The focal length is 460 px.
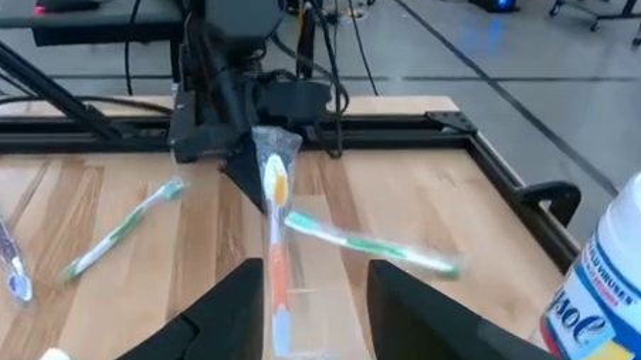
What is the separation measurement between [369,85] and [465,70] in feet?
2.766

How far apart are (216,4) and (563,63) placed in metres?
4.056

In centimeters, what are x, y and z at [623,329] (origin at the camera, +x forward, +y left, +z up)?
(24.0, -14.9, -7.4)

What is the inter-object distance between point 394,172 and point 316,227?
0.545 feet

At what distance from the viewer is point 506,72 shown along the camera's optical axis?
356.9 cm

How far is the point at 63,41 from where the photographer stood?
877 millimetres

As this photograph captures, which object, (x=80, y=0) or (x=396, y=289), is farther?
(x=80, y=0)

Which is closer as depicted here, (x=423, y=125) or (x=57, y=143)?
(x=57, y=143)

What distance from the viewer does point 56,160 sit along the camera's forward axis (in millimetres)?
577

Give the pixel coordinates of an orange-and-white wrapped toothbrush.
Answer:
(275, 248)

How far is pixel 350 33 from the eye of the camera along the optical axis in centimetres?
406.0

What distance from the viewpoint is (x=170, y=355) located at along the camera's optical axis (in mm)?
59

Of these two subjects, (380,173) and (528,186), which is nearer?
(528,186)

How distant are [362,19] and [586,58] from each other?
188.1 cm

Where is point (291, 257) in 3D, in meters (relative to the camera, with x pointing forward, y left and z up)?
(0.478, 0.031, -0.081)

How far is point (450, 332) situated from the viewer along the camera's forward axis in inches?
2.80

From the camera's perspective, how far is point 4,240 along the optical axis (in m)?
0.441

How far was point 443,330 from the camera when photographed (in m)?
0.071
